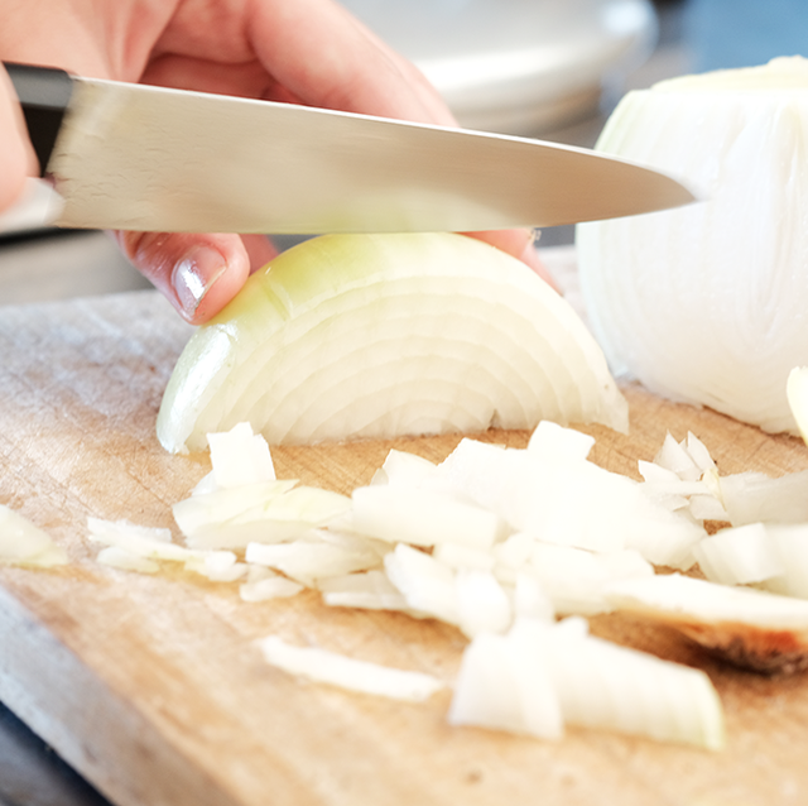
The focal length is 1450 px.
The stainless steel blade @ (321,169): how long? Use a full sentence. Judging from the image, the stainless steel blade @ (321,169) is about 10.9 cm long.
